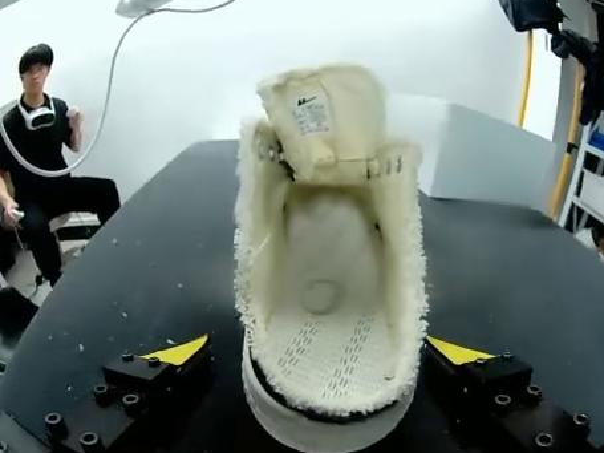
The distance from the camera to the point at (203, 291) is 171 mm.
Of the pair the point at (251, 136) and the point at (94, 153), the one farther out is the point at (94, 153).
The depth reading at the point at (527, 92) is 934 mm.
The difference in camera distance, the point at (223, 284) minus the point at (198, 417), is 83 mm.
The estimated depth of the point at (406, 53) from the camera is 1220 mm.
